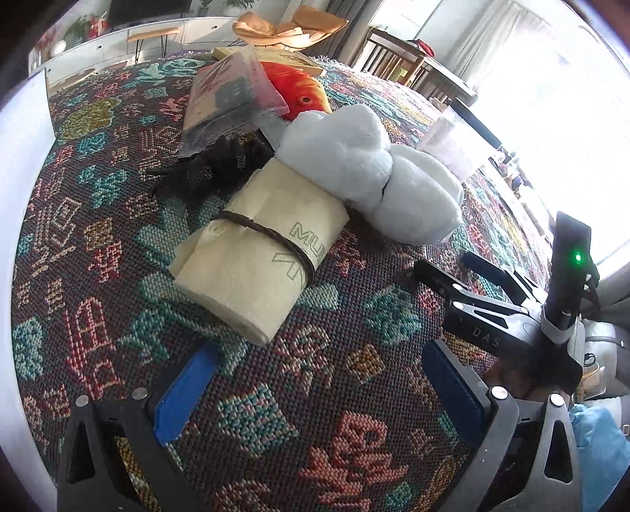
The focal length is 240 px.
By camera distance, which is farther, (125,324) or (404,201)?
(404,201)

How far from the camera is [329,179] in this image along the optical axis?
0.143m

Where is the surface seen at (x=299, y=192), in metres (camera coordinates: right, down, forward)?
(-0.012, -0.047, 0.142)

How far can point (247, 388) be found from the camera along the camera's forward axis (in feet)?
0.364

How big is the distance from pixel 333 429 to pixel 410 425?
2.30 inches

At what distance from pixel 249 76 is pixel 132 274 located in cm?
19.6

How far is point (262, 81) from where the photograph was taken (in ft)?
0.525

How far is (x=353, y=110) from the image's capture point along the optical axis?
0.421ft

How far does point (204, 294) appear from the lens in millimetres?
99

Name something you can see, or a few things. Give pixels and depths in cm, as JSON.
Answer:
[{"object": "patterned cloth", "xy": [315, 394], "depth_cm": 12.3}, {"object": "white towel", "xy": [370, 166], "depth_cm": 14.0}, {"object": "cream roll", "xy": [260, 260], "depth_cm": 11.2}]

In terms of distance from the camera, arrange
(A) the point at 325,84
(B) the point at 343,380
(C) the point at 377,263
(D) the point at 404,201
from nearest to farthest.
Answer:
(B) the point at 343,380, (D) the point at 404,201, (C) the point at 377,263, (A) the point at 325,84

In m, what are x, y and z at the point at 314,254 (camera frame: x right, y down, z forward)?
(-0.002, -0.009, 0.132)

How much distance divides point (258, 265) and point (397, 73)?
7.735 feet

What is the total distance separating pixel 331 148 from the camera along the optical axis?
13.3 centimetres

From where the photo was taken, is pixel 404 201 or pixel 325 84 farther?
pixel 325 84

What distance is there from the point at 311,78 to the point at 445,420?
0.336 m

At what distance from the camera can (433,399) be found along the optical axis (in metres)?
0.146

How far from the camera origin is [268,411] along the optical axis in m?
0.109
